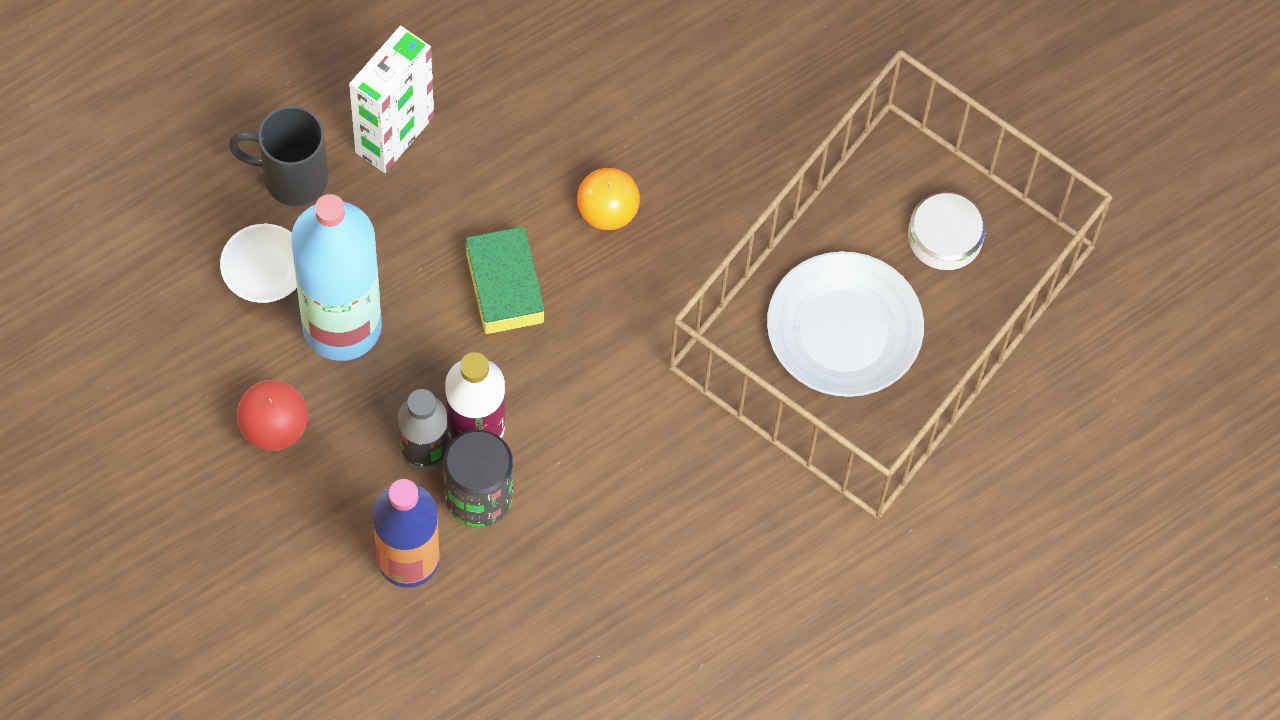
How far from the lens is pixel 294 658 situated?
399.9 cm

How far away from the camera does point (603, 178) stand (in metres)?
4.156

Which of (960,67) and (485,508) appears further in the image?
(960,67)

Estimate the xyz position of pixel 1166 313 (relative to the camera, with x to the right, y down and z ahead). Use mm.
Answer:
(590, -52, 4185)

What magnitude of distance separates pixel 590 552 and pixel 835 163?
21.48 inches

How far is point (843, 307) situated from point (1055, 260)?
0.257 meters

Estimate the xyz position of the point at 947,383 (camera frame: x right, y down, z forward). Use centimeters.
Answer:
(34.1, 2.6, 414.4)

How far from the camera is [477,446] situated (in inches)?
156.68

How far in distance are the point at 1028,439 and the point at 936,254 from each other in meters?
0.232

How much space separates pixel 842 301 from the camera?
4.173 meters

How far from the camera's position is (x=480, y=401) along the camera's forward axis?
13.032ft

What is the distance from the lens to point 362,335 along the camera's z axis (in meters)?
4.085

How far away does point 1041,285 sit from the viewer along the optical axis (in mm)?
4041

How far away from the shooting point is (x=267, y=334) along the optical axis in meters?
4.139

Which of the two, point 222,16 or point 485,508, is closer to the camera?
point 485,508

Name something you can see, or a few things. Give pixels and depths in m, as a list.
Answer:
- sponge (504, 280): 4.132 m

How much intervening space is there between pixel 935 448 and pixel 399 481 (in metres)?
0.625
